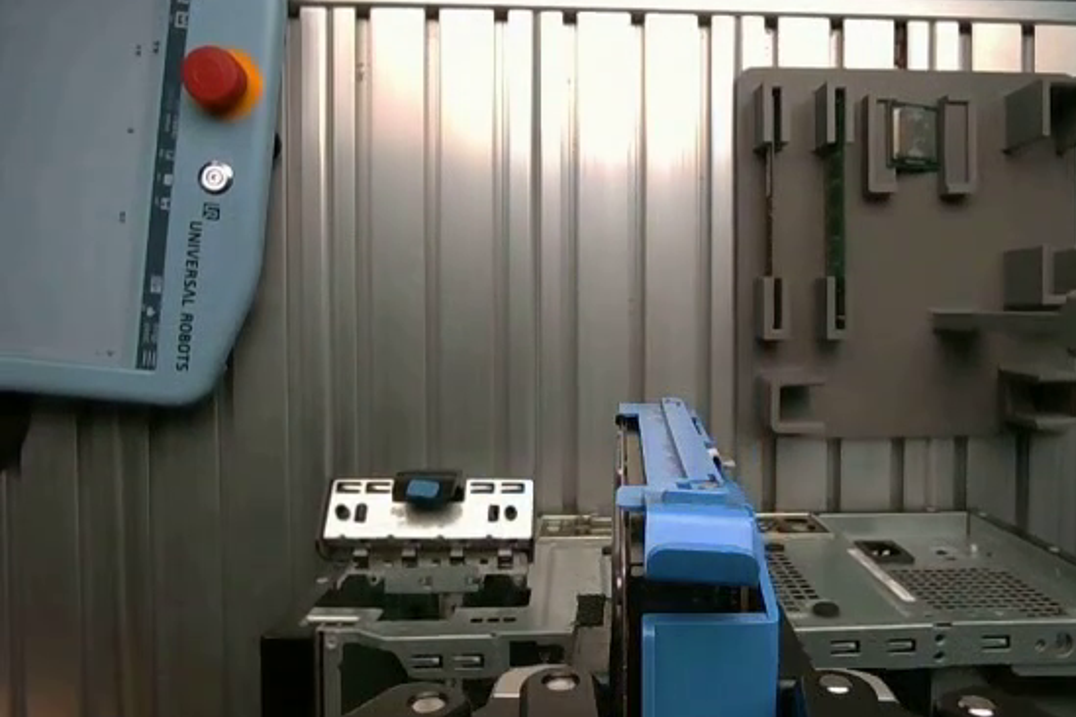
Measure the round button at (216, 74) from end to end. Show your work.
Real size ≈ 2.9 cm
Opposite edges: (193, 98), (234, 57)
Size in pixels = √((234 − 193)² + (98 − 57)²) = 58 px
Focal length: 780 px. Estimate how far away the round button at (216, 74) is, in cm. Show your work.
Depth = focal length × real size / size in pixels = 780 × 2.9 / 58 = 39.0 cm
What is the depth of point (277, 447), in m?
0.44
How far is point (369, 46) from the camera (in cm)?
44.2
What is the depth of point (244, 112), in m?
0.40
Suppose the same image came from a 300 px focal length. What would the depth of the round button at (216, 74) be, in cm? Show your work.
Depth = focal length × real size / size in pixels = 300 × 2.9 / 58 = 15.0 cm
